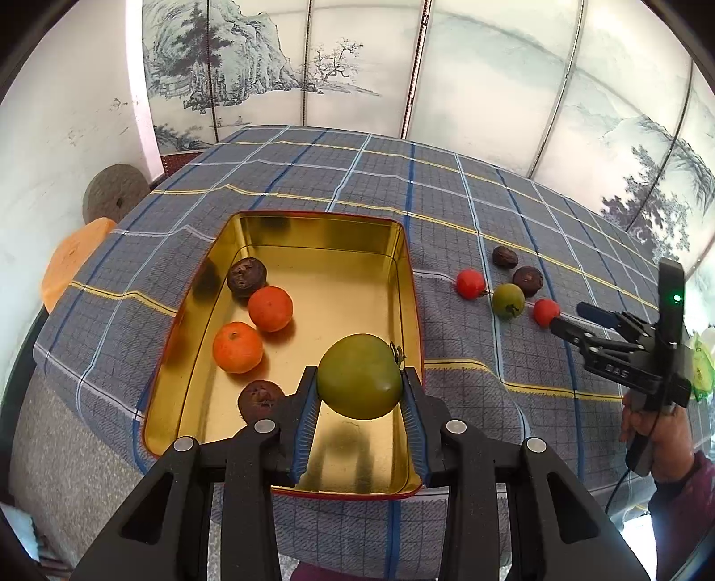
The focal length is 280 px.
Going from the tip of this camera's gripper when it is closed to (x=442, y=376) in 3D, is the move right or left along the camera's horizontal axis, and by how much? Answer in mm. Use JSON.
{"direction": "right", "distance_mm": 69}

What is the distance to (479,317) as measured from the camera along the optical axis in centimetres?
26.2

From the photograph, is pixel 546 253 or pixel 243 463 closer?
pixel 243 463

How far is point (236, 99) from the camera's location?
932 mm

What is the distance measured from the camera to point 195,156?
1.193 metres

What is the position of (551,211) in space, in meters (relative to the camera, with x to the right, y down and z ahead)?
(0.412, -0.193, 0.457)

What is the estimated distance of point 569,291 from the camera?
30.7 centimetres

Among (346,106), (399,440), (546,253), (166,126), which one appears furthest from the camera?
(166,126)

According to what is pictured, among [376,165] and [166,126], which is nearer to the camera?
[376,165]

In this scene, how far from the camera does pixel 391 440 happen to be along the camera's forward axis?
0.183 m

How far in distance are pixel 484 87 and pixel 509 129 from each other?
0.171 meters

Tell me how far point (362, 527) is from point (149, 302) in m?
0.275

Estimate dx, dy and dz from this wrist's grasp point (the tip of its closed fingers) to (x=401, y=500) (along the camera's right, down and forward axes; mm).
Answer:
(30, 104, 23)

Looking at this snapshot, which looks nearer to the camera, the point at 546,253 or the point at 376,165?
the point at 546,253

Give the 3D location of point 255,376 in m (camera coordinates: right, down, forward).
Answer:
(-0.082, 0.060, 0.202)

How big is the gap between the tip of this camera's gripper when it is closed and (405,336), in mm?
94

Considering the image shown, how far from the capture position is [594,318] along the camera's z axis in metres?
0.232

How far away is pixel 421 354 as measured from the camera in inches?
6.87

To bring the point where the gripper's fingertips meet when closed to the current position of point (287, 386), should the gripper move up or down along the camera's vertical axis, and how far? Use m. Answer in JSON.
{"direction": "down", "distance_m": 0.031}

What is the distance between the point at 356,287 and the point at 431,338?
87 millimetres

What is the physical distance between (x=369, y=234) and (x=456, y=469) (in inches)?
9.58

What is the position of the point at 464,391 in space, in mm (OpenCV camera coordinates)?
(85, 71, 199)

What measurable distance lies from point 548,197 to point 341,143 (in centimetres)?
49.8

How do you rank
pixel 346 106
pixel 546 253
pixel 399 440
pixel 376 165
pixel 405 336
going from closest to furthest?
pixel 399 440 < pixel 405 336 < pixel 546 253 < pixel 376 165 < pixel 346 106

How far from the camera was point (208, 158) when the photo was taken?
1.457ft

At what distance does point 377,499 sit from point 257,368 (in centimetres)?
13.8

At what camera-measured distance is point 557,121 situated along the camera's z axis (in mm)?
598
